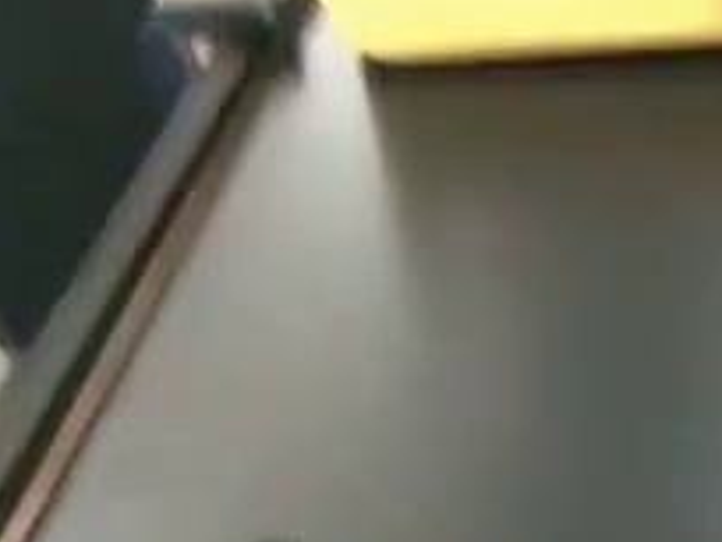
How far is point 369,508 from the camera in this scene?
39.5cm

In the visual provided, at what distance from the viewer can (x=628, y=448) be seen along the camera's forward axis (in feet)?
1.221

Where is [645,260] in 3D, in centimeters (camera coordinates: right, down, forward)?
(10.8, -0.4, 43.0)

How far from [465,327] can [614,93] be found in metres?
0.142

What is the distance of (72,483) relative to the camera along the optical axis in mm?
464

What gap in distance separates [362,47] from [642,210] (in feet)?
0.633

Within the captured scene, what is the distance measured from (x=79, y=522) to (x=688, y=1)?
32.6 cm

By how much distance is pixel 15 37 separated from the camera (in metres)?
1.779

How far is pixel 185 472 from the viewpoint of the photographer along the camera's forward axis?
0.444 metres

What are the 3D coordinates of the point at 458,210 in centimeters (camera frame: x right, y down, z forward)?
(4.2, -2.5, 49.3)

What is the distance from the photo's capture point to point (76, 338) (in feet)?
1.674

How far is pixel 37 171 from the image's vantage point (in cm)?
185.5

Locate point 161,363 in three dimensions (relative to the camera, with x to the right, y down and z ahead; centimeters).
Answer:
(-8.4, 4.0, 49.6)

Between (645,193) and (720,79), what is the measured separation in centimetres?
7.2

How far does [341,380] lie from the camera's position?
44.6cm

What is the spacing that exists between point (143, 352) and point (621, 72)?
0.246 metres

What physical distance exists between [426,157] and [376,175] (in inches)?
0.96

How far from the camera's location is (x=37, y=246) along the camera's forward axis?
1.890 metres
